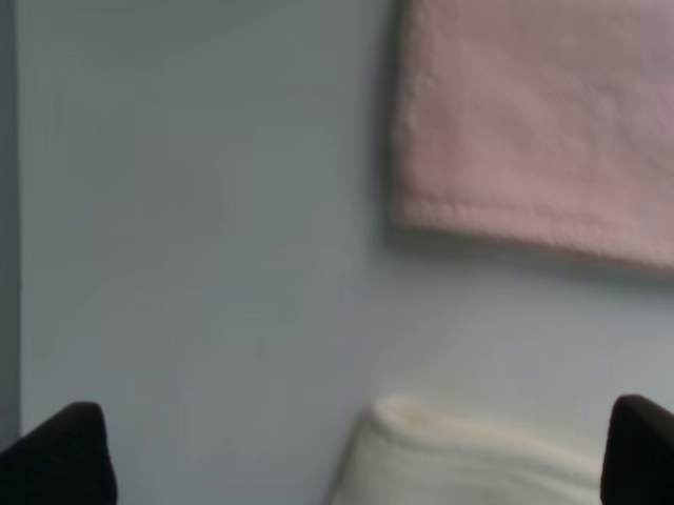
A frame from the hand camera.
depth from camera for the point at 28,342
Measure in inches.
About 6.8 in.
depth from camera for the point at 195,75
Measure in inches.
About 5.9 in.
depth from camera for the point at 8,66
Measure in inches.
About 6.0 in.
